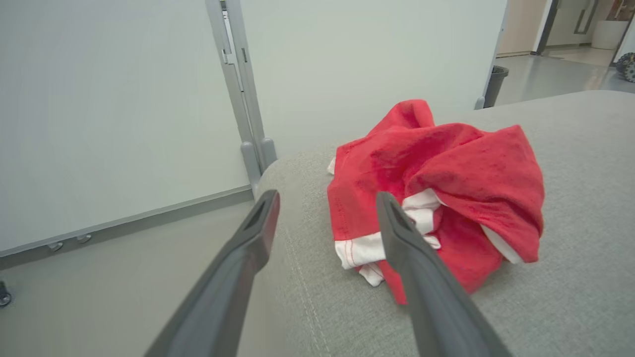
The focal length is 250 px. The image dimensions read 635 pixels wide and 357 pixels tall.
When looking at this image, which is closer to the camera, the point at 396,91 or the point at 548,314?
the point at 548,314

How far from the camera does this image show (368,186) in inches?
8.70

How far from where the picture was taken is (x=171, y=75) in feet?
2.023

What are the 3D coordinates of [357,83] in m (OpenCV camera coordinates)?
(0.138, -0.317, 0.810)

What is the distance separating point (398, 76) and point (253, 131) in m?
0.536

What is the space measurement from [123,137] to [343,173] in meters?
0.685

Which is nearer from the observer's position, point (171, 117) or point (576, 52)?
point (171, 117)

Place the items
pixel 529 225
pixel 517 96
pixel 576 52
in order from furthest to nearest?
pixel 576 52 → pixel 517 96 → pixel 529 225

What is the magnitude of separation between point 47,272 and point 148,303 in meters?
0.398

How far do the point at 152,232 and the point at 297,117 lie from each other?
2.017 ft

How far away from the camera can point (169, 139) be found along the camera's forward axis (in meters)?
0.690

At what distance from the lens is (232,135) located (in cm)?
75.2

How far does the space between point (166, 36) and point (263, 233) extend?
0.698 m

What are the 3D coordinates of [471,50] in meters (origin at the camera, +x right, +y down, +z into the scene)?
(0.588, -0.484, 0.901)

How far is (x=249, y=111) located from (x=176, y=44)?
243 millimetres

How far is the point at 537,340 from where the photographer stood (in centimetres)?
16.2

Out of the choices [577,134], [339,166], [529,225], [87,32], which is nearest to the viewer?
[529,225]

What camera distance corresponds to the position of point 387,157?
219 millimetres

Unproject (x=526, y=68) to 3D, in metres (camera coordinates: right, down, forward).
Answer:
(2.286, -1.192, 2.552)

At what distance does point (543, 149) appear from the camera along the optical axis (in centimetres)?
35.8

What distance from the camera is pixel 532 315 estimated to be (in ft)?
0.575

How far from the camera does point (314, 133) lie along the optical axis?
84.5 centimetres

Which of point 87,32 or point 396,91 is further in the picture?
point 396,91
